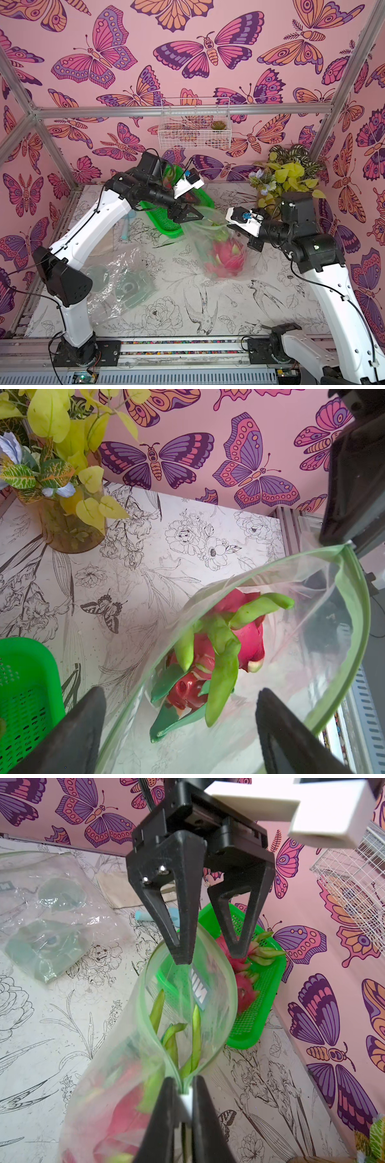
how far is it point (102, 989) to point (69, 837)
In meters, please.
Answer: 0.544m
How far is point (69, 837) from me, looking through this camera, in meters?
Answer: 0.684m
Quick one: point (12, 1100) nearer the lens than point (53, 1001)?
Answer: yes
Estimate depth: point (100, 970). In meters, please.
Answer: 0.473m
